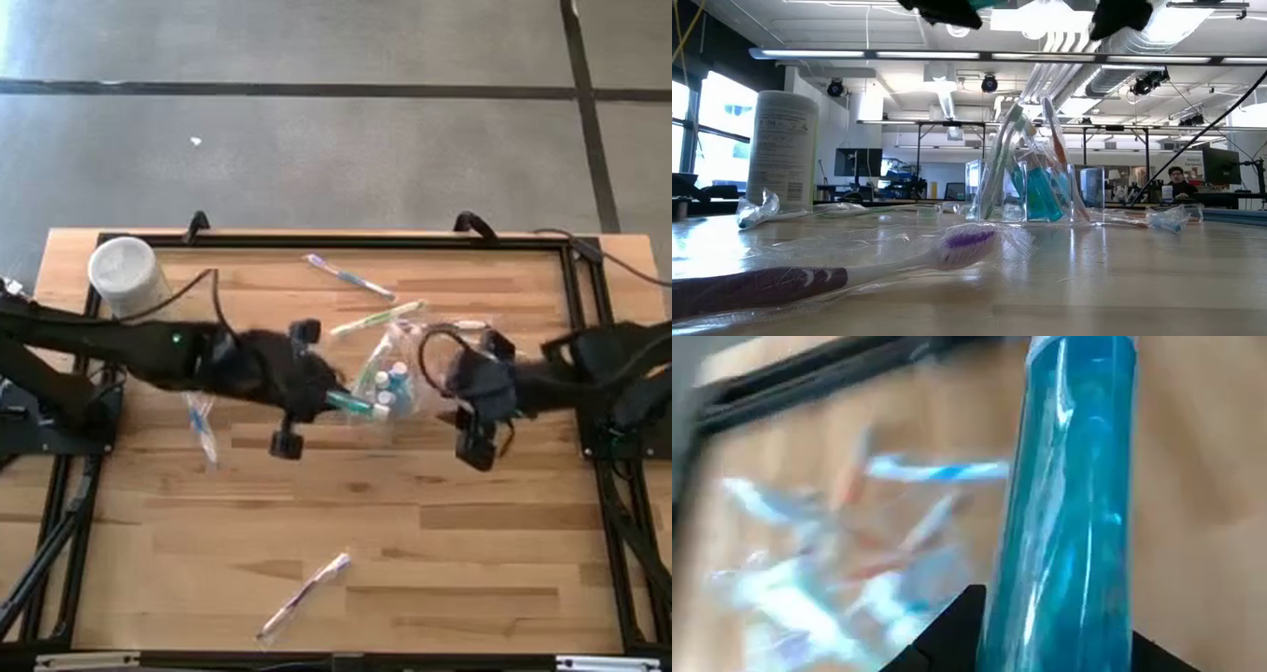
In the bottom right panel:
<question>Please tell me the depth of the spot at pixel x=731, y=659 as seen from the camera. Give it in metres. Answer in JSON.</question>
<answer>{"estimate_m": 0.405}</answer>
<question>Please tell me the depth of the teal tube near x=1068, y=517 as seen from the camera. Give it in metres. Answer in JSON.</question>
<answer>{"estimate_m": 0.065}</answer>
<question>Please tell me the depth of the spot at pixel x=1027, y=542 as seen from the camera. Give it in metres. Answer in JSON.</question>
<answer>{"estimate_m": 0.066}</answer>
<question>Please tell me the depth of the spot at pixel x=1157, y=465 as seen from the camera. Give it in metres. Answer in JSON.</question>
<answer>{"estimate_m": 0.379}</answer>
